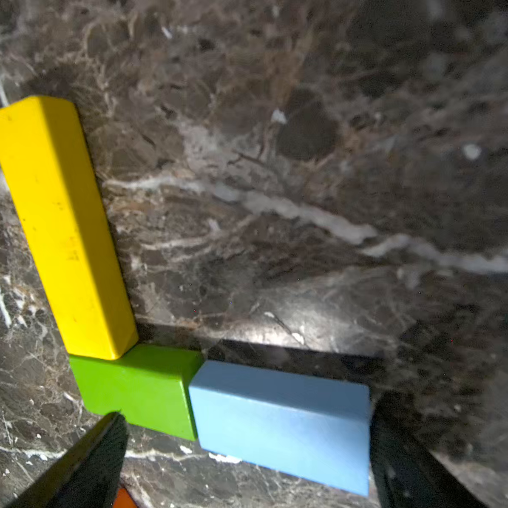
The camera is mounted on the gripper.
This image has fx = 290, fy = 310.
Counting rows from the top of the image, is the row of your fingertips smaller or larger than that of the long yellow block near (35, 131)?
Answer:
larger
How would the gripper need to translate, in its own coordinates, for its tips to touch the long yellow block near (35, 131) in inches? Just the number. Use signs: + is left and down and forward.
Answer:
+2.6, -3.2, +1.3
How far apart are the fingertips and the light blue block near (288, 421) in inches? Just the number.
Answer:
0.6
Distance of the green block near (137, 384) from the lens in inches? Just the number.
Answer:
4.3
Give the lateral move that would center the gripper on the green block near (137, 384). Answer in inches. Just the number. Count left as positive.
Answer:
+1.7
